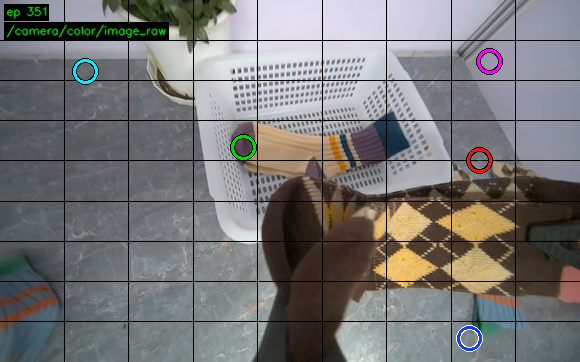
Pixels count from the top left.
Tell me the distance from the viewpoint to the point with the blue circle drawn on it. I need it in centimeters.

~33.6 cm.

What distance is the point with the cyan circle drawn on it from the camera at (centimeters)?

~38.3 cm.

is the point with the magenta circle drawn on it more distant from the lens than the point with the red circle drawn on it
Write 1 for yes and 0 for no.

1

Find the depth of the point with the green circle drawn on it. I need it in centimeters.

~34.8 cm.

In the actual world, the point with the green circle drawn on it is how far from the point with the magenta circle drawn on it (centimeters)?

~69.9 cm.

